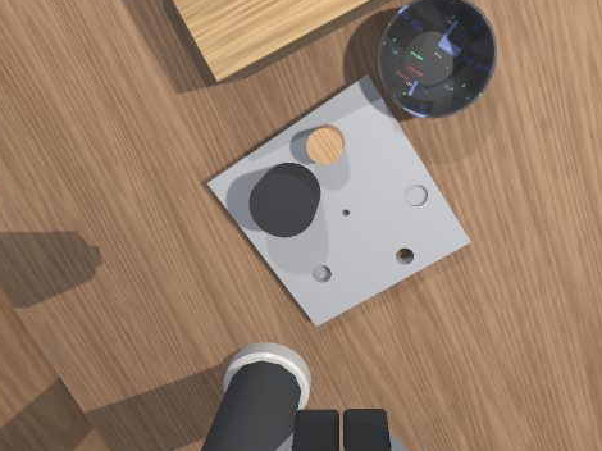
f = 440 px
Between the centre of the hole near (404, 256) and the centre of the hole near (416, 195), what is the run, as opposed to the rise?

2 in

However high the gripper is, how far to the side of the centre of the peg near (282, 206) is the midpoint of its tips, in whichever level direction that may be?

3 in

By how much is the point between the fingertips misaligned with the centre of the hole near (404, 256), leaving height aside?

4 in

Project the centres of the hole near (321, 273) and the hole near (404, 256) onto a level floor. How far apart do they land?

3 in

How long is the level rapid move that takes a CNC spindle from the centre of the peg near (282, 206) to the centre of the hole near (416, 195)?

4 in

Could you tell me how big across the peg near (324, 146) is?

1 in

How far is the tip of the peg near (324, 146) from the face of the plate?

1 in

